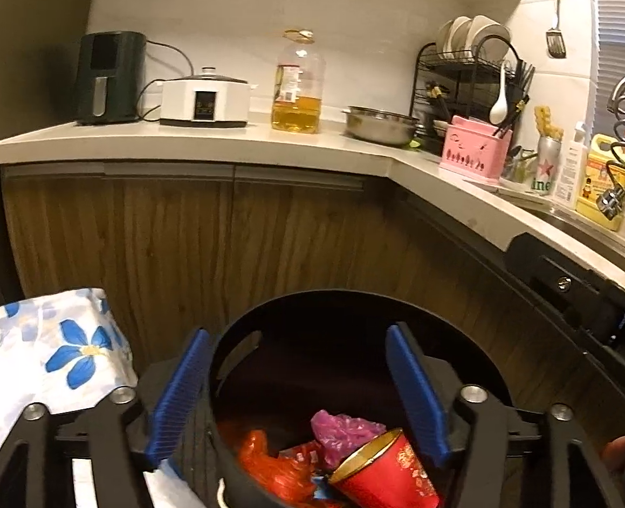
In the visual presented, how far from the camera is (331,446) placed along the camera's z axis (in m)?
0.30

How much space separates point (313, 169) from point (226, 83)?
367mm

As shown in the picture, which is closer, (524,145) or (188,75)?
(524,145)

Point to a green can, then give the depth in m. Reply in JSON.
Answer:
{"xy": [543, 165], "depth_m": 0.758}

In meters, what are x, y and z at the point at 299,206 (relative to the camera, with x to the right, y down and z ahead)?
(-0.028, -0.104, 0.717)

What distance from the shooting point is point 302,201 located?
0.71m

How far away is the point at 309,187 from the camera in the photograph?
0.70m

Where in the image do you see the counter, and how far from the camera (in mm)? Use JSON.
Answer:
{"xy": [195, 143], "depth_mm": 595}

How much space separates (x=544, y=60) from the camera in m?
0.74

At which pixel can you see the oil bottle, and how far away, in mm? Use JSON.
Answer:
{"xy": [297, 89], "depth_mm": 892}

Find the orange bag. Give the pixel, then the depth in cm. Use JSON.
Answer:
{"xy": [270, 461], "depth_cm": 26.7}

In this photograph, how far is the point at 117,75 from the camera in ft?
2.42

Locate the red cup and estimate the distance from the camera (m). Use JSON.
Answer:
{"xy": [384, 480], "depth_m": 0.212}

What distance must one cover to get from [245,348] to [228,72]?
3.453ft

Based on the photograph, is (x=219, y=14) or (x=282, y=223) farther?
(x=219, y=14)

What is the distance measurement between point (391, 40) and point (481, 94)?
1.343ft

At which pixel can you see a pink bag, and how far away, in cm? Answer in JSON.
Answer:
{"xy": [346, 432], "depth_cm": 31.8}

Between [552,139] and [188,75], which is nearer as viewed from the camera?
[552,139]

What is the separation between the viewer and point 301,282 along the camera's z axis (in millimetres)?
804

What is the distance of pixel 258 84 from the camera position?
105.1 centimetres

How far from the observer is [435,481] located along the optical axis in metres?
0.22

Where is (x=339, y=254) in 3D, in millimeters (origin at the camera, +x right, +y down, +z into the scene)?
(65, 1, 792)

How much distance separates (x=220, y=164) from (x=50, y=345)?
486mm
